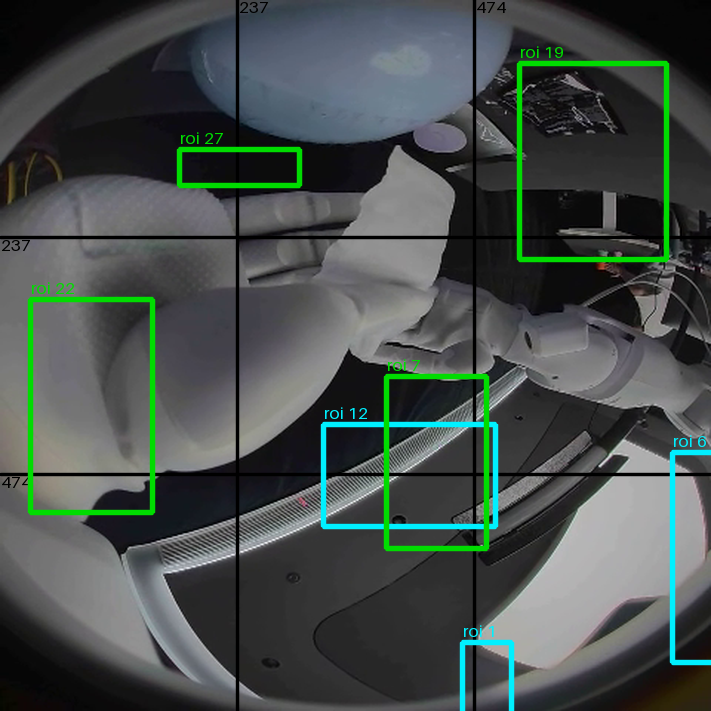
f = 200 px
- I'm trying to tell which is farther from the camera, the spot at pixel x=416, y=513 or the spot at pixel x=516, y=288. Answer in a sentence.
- The spot at pixel x=516, y=288 lies farther out.
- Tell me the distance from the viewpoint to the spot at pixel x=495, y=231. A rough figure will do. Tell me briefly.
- Roughly 1.1 m from the viewpoint.
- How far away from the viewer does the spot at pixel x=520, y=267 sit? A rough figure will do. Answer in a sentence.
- The depth is 1.5 m.
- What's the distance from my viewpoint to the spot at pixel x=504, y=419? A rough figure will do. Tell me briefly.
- Estimated at 1.7 m.
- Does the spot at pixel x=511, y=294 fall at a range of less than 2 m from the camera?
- Yes.
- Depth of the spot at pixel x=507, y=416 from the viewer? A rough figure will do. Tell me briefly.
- About 1.7 m.
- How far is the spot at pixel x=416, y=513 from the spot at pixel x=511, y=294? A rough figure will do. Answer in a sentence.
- It comes to 1.9 m.
